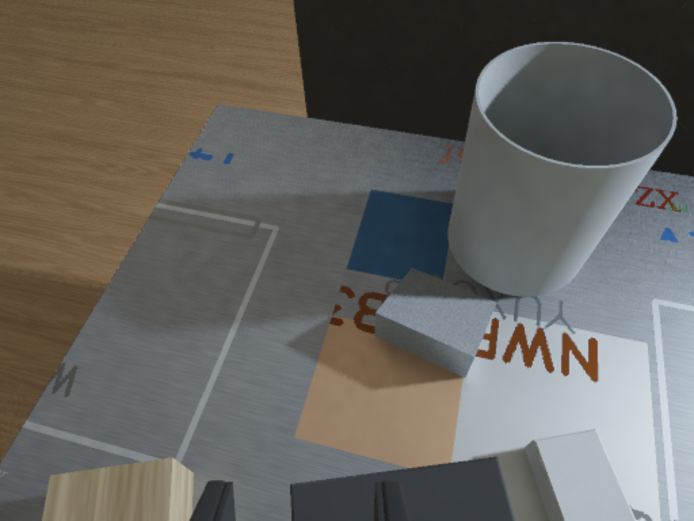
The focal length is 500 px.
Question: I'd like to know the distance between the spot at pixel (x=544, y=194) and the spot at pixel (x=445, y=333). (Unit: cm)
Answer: 9

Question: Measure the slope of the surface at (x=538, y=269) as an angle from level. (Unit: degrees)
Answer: 89

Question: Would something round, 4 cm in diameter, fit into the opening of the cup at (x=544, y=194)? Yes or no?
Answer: yes

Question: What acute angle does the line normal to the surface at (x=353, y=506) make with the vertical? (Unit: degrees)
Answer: 0

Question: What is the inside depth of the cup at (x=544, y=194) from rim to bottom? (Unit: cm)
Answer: 11

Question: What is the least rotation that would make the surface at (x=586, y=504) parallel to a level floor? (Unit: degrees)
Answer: 0

